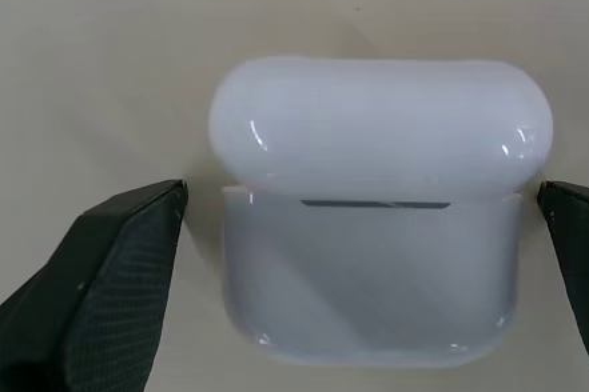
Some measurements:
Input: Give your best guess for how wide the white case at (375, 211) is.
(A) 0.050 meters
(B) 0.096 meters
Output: (A)
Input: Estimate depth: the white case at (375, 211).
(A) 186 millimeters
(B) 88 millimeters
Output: (B)
